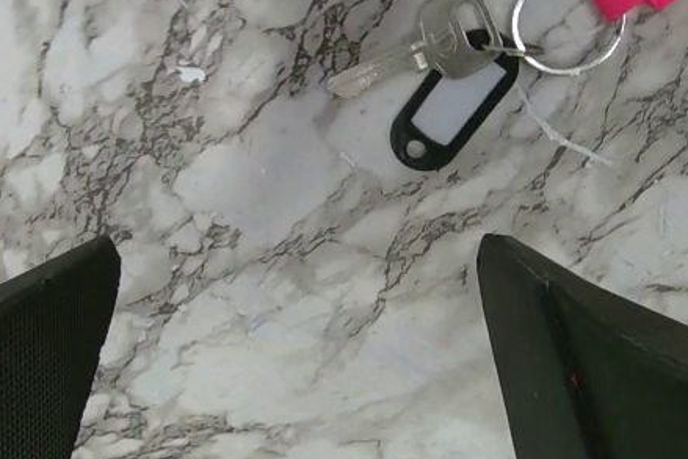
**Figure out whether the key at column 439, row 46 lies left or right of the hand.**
Horizontally, the key at column 439, row 46 is offset from the gripper to the right.

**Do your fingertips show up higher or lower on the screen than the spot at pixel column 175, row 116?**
The fingertips are lower in the photo.

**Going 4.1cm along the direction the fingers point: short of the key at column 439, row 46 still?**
Yes.

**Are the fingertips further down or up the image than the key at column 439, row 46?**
The fingertips are further down in the image.

